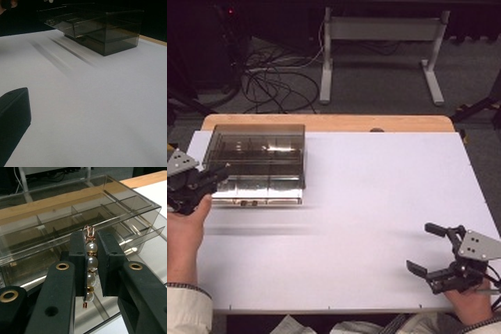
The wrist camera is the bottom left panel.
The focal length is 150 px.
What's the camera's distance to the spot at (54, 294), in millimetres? I'd say 58 mm.
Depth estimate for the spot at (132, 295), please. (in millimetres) Looks like 66 mm.
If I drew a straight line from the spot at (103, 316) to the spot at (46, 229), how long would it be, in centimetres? About 14.7 cm, straight-line.
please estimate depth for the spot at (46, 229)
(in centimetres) Roughly 20.1 cm from the viewpoint.
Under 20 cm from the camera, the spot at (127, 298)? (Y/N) Y
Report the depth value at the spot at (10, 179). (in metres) Maybe 1.640 m.
